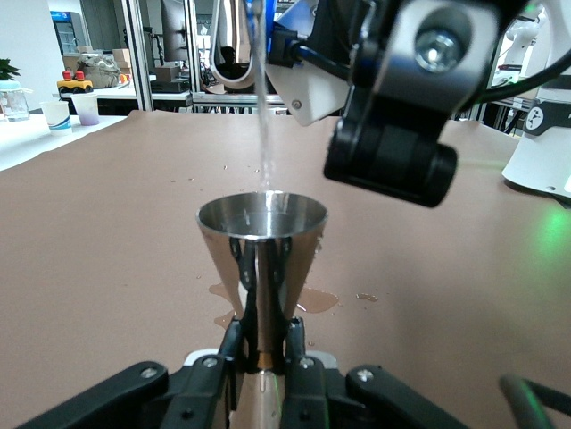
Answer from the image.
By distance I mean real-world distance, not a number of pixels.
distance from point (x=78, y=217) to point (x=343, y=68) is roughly 0.437 m
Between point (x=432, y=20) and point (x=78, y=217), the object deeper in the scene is point (x=78, y=217).
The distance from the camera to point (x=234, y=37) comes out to 0.181 m.
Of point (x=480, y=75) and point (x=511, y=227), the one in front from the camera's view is point (x=480, y=75).
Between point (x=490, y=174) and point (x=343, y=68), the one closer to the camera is point (x=343, y=68).
